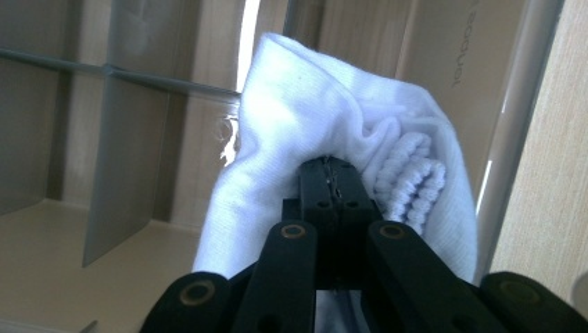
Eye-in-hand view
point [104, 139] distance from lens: 0.11 metres
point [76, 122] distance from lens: 0.15 metres
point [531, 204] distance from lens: 0.15 metres
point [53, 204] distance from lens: 0.16 metres
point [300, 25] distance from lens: 0.15 metres
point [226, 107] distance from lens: 0.15 metres
